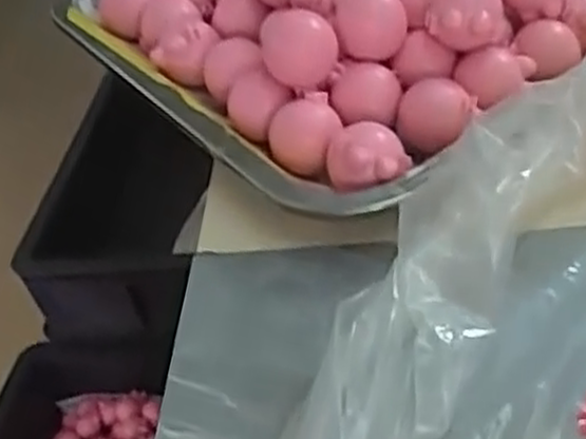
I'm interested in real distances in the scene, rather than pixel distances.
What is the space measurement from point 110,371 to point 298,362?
2.582 ft

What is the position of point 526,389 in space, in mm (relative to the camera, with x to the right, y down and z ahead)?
(71, 52, 249)

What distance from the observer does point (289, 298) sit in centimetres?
29.3

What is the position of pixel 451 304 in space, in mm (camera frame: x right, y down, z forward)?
(49, 26, 257)

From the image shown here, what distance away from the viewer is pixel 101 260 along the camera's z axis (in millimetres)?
916

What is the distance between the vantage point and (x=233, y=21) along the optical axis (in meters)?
0.397

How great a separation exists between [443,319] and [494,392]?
0.089 ft

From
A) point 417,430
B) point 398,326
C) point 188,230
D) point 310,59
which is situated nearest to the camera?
point 417,430

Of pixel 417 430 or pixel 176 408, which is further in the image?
pixel 176 408

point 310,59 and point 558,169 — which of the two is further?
point 310,59

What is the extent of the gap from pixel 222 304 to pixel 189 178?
0.579 metres

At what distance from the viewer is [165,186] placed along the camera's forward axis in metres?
0.899

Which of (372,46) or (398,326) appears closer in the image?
(398,326)

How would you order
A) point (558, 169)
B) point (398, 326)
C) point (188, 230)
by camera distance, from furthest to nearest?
1. point (188, 230)
2. point (558, 169)
3. point (398, 326)

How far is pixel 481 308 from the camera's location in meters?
0.257

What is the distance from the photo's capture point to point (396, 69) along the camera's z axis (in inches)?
13.76

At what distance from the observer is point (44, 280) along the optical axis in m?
0.946

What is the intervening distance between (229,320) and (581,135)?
138 mm

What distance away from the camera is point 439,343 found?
25.0cm

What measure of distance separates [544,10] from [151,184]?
2.036 feet

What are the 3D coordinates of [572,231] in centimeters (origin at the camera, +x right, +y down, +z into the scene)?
(10.2, 0.4, 29.8)

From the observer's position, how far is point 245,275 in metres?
0.310

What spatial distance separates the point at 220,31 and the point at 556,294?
0.202 metres
